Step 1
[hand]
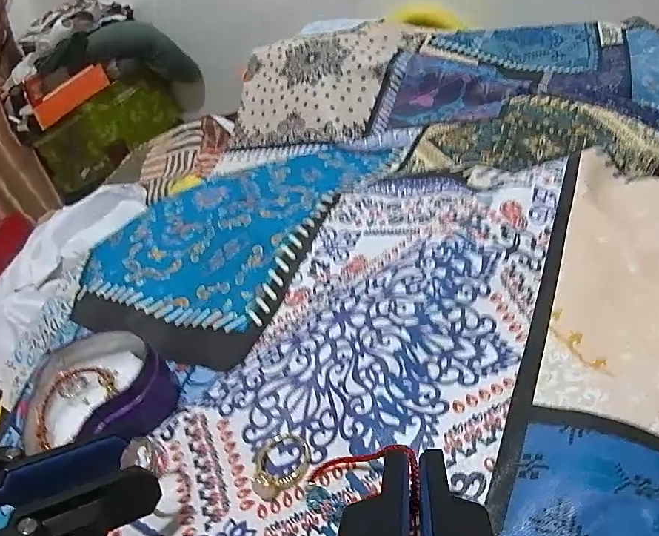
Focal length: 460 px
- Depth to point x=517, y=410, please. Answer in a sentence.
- Its depth is about 13.6 centimeters.
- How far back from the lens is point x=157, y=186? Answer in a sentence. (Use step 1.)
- The camera is 101.7 centimeters from point x=157, y=186.
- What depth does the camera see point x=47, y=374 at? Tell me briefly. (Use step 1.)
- Maybe 25.3 centimeters.
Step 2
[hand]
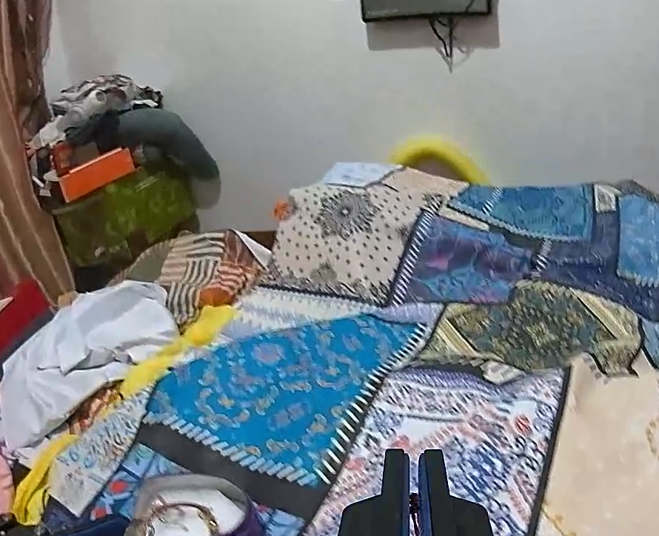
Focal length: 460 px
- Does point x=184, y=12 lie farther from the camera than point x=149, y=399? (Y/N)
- Y
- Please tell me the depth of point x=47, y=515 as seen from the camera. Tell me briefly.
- About 39.2 centimeters.
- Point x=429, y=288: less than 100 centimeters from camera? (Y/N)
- Y
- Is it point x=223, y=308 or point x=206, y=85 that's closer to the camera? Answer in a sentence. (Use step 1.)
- Point x=223, y=308 is the nearer one.
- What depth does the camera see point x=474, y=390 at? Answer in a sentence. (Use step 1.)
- I'd estimate 14.8 centimeters.
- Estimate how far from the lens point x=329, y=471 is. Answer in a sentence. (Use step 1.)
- Its depth is about 14.1 centimeters.
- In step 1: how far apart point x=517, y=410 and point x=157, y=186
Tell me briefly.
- Roughly 102.7 centimeters in a straight line.
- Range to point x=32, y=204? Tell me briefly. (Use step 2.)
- Close to 158.7 centimeters.
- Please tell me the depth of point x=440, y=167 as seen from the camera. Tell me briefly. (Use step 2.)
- 147.1 centimeters or so.
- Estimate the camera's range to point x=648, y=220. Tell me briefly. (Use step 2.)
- Maybe 63.1 centimeters.
